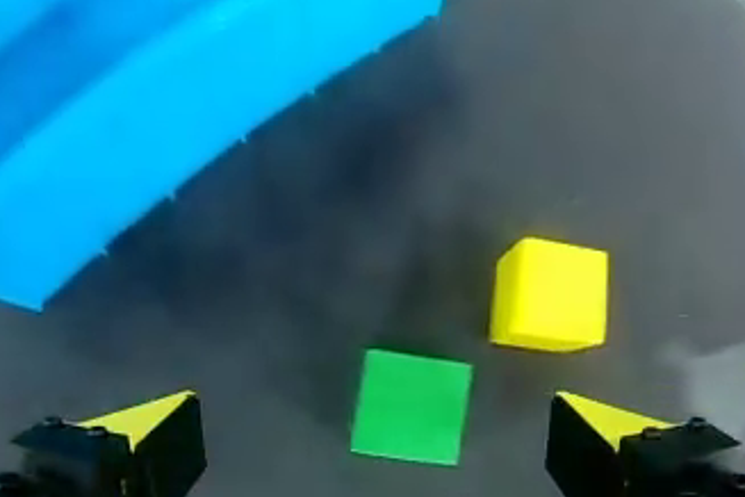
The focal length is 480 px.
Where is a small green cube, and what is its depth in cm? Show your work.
Pixel: (411, 397)
Opposite edges: (359, 400), (463, 416)
Size in pixels = sqrt((463 - 359)**2 + (416 - 400)**2) = 105 px
Actual size ~ 2.8 cm
Distance from the camera = focal length * actual size / size in pixels = 480 * 2.8 / 105 = 12.8 cm
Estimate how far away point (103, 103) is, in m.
0.104
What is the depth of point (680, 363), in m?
0.156
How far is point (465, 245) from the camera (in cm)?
16.7
